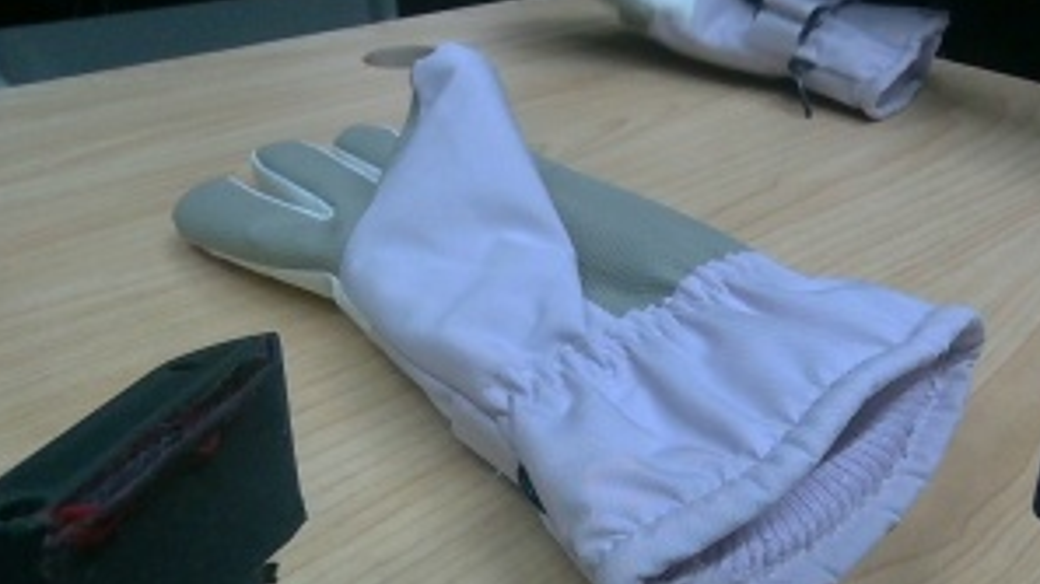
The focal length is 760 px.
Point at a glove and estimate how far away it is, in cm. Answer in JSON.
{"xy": [712, 400], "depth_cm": 15.2}
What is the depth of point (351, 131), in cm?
29.8
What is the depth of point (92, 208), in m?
0.29
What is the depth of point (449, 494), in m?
0.17
